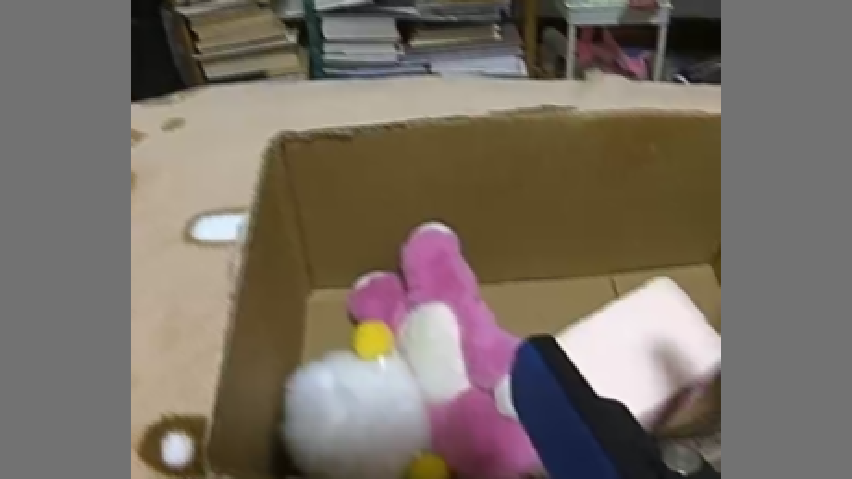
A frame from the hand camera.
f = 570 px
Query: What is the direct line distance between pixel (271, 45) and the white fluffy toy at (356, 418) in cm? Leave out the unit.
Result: 94.8
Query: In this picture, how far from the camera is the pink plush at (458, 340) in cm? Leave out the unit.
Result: 22.3
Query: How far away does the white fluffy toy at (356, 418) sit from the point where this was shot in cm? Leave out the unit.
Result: 20.5
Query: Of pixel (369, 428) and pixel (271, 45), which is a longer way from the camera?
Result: pixel (271, 45)
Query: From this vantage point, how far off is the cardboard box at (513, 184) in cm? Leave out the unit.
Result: 25.3
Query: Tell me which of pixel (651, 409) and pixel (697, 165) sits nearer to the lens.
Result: pixel (651, 409)
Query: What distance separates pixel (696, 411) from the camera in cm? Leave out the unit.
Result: 25.5
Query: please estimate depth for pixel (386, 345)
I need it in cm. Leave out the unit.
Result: 22.7
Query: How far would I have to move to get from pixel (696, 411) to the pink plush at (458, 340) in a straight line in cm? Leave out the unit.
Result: 13.8
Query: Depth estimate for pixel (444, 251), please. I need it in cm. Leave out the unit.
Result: 24.3
